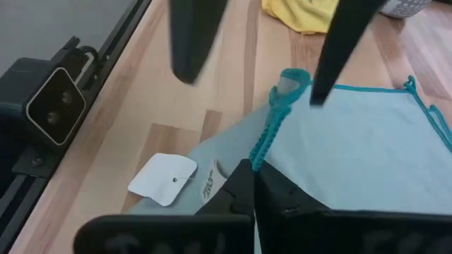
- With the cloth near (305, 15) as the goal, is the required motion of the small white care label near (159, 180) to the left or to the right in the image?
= right
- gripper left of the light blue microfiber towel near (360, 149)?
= Yes.
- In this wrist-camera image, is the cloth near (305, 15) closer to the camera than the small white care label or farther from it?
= farther
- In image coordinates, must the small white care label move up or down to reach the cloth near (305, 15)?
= up
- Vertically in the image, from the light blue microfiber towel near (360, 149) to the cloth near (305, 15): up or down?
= up
